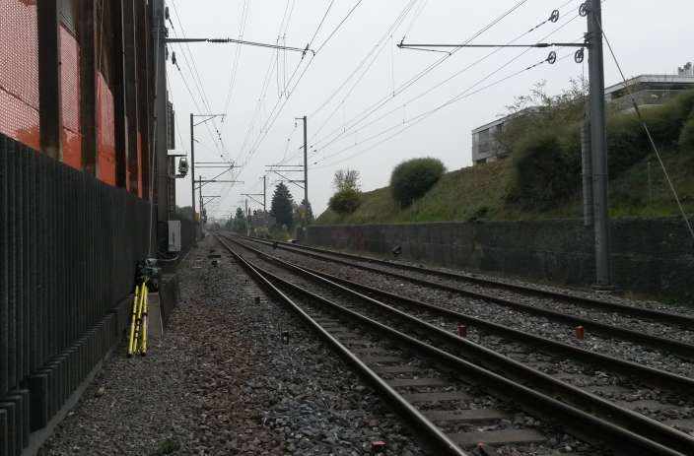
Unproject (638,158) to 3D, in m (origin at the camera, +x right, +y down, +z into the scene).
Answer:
(9.33, -2.24, 19.55)

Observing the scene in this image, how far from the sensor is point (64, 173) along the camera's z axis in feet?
19.4

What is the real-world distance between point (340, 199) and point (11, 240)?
164 ft

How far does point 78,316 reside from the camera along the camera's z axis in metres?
6.51

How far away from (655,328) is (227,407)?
25.1 feet

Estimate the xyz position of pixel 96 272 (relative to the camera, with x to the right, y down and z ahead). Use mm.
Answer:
(-3088, 546, 7508)

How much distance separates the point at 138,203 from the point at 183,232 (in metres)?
20.3

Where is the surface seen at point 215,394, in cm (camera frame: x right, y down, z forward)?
(-147, 186, 682)

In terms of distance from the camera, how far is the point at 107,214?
8383 mm

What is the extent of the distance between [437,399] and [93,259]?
14.2ft

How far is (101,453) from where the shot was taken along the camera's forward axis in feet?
16.2

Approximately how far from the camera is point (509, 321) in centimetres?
1130

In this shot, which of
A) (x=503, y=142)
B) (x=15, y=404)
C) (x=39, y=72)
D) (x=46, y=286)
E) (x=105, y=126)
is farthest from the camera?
(x=503, y=142)

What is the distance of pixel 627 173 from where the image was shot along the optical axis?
1931cm

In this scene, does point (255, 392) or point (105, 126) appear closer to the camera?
point (255, 392)

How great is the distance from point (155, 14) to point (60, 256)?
12058 millimetres

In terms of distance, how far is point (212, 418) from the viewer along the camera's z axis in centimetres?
595

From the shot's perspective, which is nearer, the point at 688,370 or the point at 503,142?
the point at 688,370

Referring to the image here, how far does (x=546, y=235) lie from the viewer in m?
19.2

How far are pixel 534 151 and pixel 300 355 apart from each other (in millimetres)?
16219

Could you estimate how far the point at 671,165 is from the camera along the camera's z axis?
18.0 m

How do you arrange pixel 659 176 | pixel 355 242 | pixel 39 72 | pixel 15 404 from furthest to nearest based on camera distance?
1. pixel 355 242
2. pixel 659 176
3. pixel 39 72
4. pixel 15 404
